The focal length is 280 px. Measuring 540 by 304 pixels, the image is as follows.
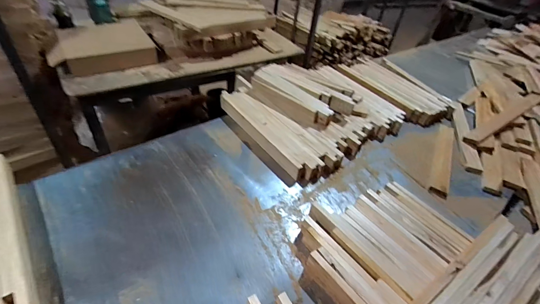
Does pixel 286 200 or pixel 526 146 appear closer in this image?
pixel 286 200

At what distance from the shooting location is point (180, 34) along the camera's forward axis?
4.214 feet

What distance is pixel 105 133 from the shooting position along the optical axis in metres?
1.307

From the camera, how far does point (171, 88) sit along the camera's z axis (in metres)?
1.790

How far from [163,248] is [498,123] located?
150.5 centimetres

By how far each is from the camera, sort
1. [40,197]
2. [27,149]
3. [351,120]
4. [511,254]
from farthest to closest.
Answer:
[27,149] → [351,120] → [40,197] → [511,254]

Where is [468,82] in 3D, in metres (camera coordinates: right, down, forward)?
(1.329, -0.466, 1.859)

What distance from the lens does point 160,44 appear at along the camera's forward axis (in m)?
1.390

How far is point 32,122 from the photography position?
1.236 m

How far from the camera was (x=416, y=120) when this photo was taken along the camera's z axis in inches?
49.58

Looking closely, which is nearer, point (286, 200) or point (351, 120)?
point (286, 200)

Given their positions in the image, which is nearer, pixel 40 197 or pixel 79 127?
pixel 40 197

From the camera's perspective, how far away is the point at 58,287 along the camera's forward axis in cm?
60.1

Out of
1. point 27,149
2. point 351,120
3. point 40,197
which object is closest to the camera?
point 40,197

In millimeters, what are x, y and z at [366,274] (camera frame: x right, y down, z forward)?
(223, 282, 640)

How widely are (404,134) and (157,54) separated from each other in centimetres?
116.9

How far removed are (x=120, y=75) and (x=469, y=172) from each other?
4.823 ft

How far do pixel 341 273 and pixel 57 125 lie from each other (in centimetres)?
144.6

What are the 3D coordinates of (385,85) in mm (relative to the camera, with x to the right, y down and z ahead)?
(578, -330, 1386)

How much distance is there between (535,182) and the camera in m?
1.013

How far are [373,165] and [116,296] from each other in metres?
0.892

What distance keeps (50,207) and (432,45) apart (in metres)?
2.750

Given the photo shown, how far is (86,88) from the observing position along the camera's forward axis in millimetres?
1113
